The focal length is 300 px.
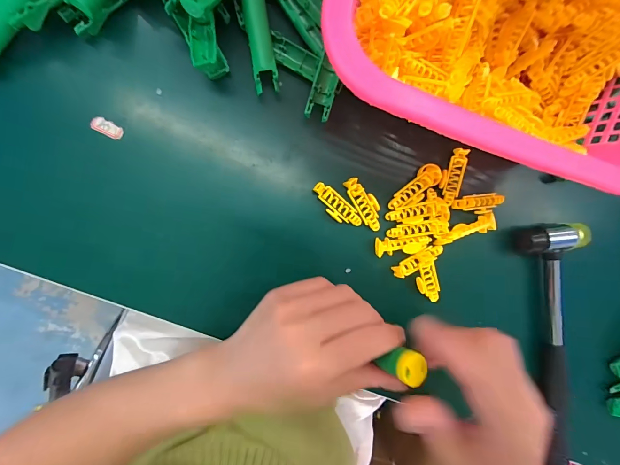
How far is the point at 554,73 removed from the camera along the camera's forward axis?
24.4cm

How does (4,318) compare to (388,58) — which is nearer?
(388,58)

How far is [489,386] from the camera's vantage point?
162 millimetres

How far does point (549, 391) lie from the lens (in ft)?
0.93

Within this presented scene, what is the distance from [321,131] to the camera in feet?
0.84

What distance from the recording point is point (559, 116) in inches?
9.79

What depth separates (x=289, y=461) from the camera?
290 millimetres

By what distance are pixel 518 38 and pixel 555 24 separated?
3.2 cm

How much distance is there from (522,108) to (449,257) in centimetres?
15.5

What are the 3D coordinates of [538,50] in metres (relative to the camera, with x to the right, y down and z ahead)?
(0.178, -0.141, 0.233)

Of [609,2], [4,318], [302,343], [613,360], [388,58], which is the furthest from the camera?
[4,318]

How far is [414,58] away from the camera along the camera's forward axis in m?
0.20

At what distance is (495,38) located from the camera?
0.24 meters

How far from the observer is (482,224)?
0.26 m

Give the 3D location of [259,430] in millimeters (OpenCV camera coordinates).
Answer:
(-49, 193, 292)

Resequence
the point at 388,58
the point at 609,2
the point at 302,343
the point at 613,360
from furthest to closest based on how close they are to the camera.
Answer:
the point at 613,360, the point at 609,2, the point at 388,58, the point at 302,343

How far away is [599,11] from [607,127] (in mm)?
83

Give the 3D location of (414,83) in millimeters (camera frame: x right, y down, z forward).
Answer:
(70, -100, 201)

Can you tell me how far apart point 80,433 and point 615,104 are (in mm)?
470

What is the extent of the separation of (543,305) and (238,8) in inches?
14.33

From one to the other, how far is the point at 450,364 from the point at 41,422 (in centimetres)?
28.1

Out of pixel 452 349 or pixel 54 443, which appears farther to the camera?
pixel 54 443
